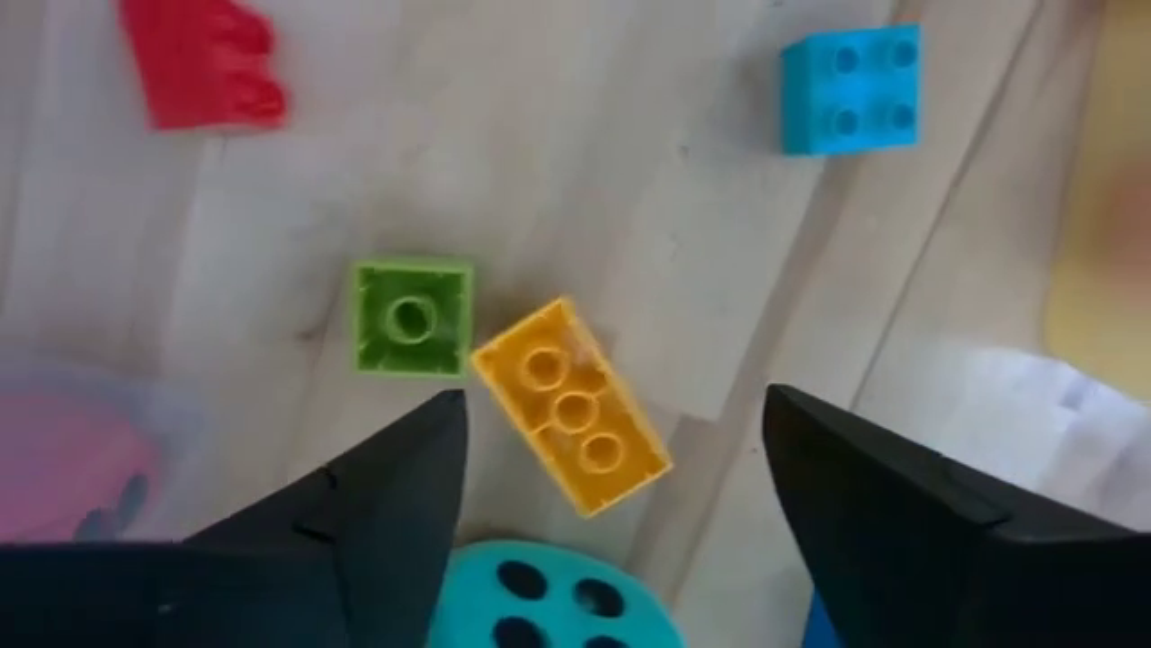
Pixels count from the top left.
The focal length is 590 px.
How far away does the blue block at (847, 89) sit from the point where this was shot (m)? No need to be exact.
about 0.16m
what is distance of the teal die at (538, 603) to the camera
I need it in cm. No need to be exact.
about 17cm
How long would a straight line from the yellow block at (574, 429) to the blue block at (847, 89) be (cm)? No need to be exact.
about 12cm
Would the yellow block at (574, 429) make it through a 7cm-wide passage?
yes
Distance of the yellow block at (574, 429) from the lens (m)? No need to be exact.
about 0.17m
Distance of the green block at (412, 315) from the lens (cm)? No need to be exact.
about 16cm
